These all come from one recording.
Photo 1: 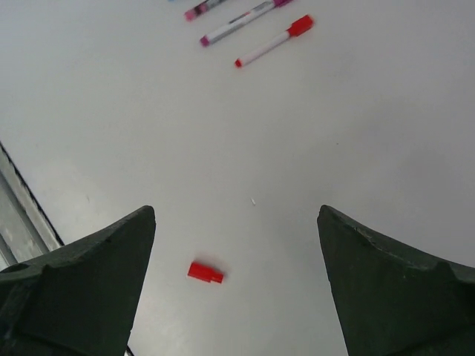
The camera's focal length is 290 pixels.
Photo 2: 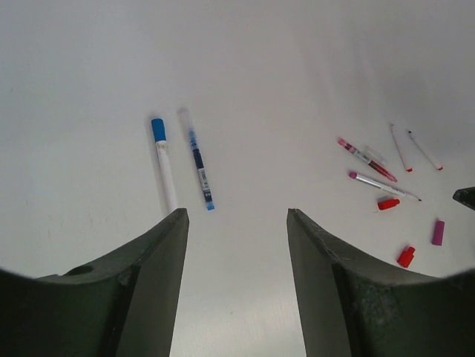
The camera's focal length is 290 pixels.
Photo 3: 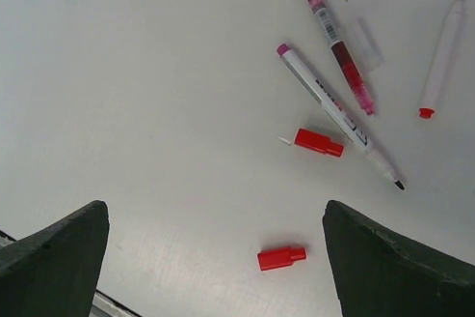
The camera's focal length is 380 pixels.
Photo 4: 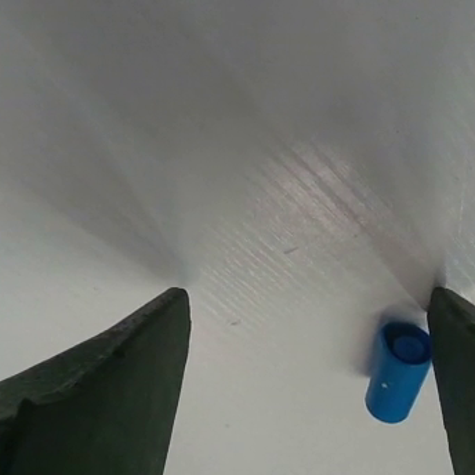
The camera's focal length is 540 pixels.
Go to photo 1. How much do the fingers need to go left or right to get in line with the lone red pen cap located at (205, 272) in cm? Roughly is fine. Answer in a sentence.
I'd say 3 centimetres left.
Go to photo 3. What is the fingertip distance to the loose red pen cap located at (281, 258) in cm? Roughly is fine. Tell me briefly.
14 centimetres in a straight line.
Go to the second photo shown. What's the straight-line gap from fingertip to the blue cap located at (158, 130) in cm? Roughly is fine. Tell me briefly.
About 27 centimetres from the blue cap located at (158, 130).
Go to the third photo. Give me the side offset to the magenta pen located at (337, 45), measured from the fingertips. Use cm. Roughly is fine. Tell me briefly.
Maybe 9 centimetres right.
